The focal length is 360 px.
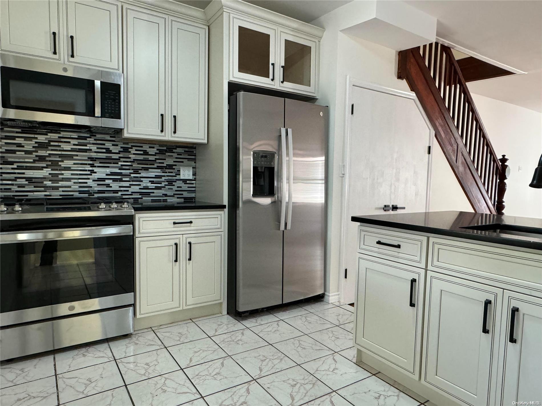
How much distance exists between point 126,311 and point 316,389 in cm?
139

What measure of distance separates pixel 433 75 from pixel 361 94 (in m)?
1.22

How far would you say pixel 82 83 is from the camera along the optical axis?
252 centimetres

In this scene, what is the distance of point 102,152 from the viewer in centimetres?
298

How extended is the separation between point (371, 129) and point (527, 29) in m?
1.75

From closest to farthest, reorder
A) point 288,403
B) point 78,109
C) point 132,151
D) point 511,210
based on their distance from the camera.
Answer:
point 288,403
point 78,109
point 132,151
point 511,210

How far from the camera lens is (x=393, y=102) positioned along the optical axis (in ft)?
11.7

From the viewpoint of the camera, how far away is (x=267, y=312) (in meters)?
3.05

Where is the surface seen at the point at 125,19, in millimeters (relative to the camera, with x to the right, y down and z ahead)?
(-1080, -1359, 2676)

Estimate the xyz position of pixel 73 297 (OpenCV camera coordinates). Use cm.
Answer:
(-127, 61, 233)

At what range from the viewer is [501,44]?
3812mm

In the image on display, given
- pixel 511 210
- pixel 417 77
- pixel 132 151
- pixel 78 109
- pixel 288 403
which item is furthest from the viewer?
pixel 511 210

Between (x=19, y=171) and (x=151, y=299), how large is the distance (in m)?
1.36

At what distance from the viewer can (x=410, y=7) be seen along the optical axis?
10.0 ft

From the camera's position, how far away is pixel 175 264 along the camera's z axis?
2730 mm

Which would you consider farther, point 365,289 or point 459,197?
point 459,197

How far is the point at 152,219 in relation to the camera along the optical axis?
2.63 meters

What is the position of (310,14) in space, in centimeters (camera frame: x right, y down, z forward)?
(36, -172, 331)

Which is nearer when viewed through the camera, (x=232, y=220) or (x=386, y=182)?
(x=232, y=220)

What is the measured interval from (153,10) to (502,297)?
2.94 m

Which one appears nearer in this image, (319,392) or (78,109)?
(319,392)

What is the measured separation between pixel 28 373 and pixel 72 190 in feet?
4.47

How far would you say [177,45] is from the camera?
2908mm
